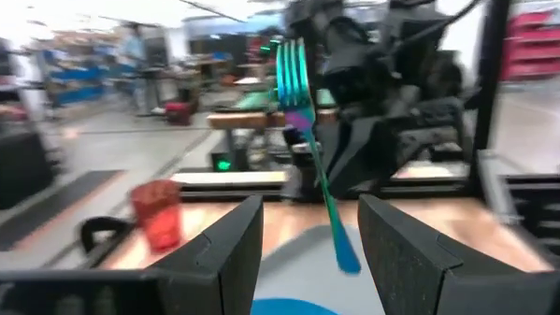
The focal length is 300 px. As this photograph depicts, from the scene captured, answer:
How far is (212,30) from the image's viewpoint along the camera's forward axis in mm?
5384

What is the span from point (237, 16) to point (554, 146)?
484.8 cm

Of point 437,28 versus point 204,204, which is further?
point 204,204

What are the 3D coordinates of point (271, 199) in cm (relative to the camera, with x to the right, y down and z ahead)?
(-2.0, 10.1, 73.0)

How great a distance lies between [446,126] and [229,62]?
5667 millimetres

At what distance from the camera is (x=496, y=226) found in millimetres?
567

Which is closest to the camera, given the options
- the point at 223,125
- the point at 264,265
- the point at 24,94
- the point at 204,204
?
the point at 264,265

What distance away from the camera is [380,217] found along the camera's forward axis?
86 millimetres

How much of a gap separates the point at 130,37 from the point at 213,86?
5.391 ft

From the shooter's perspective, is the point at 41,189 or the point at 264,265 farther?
the point at 41,189

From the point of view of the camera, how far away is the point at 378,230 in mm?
88

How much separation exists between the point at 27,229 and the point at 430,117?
119.20 inches

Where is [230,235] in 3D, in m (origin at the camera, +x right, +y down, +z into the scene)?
(-0.012, 0.019, 0.073)

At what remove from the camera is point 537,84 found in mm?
4925

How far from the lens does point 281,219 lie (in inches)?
25.64

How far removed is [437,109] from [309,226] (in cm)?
41.0

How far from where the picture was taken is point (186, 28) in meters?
5.38

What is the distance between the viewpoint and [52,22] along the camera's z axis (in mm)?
4700

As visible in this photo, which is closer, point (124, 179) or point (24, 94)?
point (124, 179)

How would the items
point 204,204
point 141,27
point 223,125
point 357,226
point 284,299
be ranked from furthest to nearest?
point 141,27, point 223,125, point 204,204, point 357,226, point 284,299

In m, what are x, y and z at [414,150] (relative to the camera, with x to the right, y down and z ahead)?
(0.121, -0.007, 0.268)

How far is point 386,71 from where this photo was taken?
310mm

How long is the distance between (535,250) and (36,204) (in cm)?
350.5
